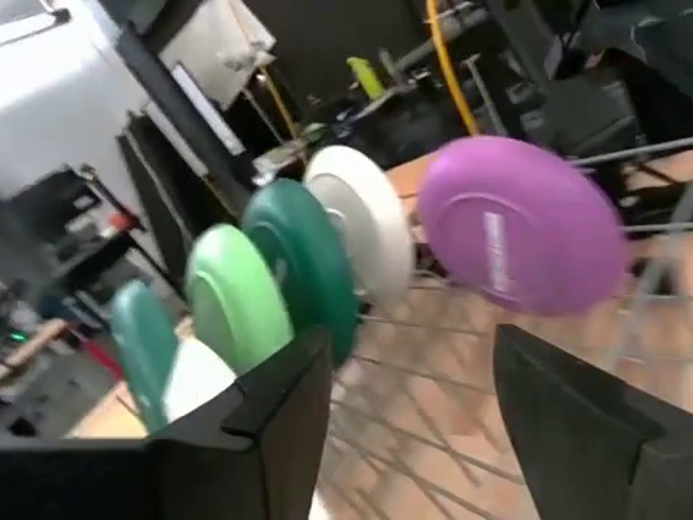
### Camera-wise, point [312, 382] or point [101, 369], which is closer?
Point [312, 382].

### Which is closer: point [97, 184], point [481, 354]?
Point [481, 354].

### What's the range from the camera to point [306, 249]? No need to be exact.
499 mm.

